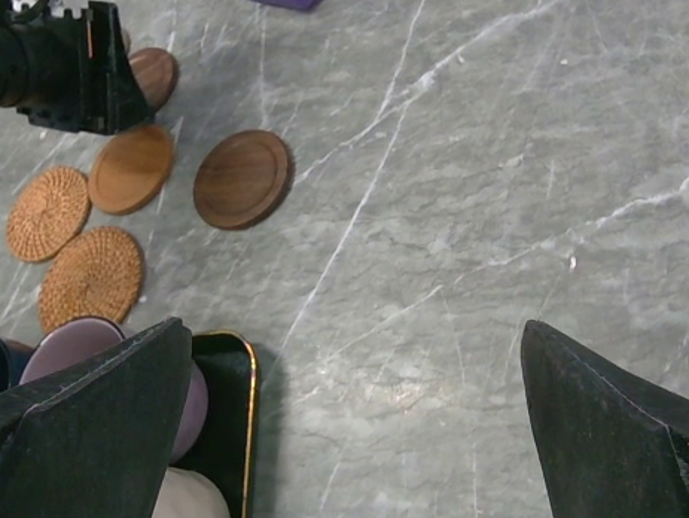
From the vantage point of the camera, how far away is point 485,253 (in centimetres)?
37.8

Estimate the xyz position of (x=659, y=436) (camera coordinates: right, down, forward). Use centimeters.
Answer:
(4.1, 2.3, 7.4)

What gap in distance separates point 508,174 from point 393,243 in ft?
0.299

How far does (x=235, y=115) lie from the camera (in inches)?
20.30

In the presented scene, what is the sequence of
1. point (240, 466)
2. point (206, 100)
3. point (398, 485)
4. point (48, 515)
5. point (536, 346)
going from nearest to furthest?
point (48, 515)
point (536, 346)
point (398, 485)
point (240, 466)
point (206, 100)

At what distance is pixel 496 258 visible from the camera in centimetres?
37.4

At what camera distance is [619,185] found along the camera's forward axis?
1.176ft

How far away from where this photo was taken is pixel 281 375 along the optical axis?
1.329ft

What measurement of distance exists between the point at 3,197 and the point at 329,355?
41.4 cm

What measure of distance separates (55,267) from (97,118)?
0.147 meters

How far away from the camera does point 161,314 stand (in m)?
0.466

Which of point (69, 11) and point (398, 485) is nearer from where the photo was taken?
point (398, 485)

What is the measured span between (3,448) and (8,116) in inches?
26.98

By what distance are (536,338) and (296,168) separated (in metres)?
0.356

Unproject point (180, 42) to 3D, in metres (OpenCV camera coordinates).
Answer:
(-0.161, -0.214, 0.584)

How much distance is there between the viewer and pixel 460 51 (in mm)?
446

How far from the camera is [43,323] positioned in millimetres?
509

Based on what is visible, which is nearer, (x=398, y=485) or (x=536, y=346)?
(x=536, y=346)

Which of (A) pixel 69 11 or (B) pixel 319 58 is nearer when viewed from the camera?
(A) pixel 69 11

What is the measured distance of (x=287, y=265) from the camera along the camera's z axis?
17.17 inches

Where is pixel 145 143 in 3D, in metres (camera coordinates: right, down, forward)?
(-0.181, -0.105, 0.540)

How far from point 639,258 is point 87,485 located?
32.7cm

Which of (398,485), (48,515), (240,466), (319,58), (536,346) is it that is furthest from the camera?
(319,58)
